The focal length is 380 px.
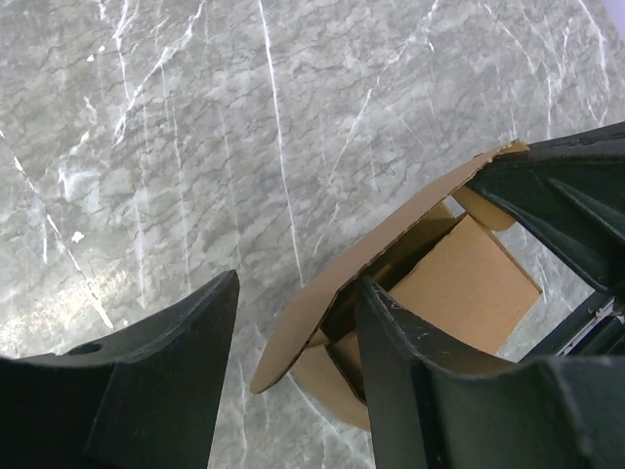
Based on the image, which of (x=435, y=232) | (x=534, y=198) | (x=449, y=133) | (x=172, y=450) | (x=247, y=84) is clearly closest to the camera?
(x=172, y=450)

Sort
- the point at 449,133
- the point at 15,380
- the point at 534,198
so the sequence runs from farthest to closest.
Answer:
1. the point at 449,133
2. the point at 534,198
3. the point at 15,380

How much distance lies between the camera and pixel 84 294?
234mm

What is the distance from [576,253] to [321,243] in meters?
0.163

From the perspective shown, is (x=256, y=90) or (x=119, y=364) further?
(x=256, y=90)

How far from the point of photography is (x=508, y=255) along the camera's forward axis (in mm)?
197

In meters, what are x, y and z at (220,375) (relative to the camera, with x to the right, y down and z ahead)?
(-0.030, 0.045, 0.123)

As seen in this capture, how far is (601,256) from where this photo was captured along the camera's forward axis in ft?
0.523

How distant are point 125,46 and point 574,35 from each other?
0.452 meters

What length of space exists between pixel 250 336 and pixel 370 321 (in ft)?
0.546

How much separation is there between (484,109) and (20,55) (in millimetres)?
368

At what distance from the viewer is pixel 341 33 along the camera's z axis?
32.0 centimetres

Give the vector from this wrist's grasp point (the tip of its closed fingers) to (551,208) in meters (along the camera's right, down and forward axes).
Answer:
(0.111, -0.030, 0.016)

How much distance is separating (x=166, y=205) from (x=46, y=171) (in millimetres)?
74

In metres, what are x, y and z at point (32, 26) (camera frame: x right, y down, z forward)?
(-0.182, -0.137, 0.248)

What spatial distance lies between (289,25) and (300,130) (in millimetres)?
89

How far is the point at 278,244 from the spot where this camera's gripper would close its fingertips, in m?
0.129

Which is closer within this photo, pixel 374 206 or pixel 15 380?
pixel 15 380

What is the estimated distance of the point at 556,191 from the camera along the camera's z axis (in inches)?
6.29

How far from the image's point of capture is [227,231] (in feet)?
0.874

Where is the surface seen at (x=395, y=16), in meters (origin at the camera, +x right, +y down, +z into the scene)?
(0.075, -0.198, 0.340)

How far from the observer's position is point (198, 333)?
0.099 meters

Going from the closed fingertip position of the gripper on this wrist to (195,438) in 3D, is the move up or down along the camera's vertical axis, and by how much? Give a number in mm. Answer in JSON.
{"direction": "down", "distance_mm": 35}

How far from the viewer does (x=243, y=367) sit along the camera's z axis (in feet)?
0.839

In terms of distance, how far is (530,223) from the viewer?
6.77 inches

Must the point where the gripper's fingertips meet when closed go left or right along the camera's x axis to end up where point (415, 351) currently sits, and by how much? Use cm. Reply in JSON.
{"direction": "right", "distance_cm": 2.7}

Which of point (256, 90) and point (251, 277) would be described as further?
point (256, 90)
